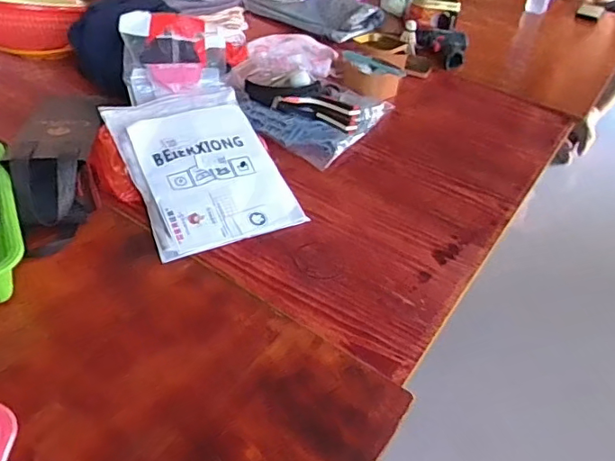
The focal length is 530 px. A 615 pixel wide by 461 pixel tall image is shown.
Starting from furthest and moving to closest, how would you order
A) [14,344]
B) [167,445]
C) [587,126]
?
[587,126] → [14,344] → [167,445]

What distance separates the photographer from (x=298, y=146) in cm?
96.9

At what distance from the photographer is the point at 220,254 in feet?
2.44

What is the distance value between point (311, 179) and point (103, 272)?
37.6 centimetres

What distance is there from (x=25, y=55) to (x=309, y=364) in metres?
0.93

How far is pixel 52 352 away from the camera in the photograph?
23.38 inches

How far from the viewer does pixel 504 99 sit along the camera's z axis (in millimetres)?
1190

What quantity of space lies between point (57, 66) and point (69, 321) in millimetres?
746

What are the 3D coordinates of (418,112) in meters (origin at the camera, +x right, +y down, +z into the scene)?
(0.240, -0.254, 1.141)

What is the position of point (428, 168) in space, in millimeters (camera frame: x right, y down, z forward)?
(225, -115, 982)

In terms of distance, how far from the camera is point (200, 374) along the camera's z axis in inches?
23.23

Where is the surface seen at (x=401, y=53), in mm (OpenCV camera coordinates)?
(219, -414, 1233)

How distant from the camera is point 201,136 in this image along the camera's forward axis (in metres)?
0.85

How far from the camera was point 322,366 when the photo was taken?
2.023 ft

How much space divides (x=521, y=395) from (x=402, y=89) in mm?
1008

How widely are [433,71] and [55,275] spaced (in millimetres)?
990

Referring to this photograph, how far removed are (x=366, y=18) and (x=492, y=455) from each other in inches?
55.91

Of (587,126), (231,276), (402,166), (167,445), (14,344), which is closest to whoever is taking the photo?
(167,445)

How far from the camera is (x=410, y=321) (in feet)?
2.25

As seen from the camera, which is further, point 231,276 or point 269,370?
point 231,276

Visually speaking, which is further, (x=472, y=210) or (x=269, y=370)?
(x=472, y=210)

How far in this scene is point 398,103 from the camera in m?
1.16

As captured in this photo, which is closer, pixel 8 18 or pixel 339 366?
pixel 339 366
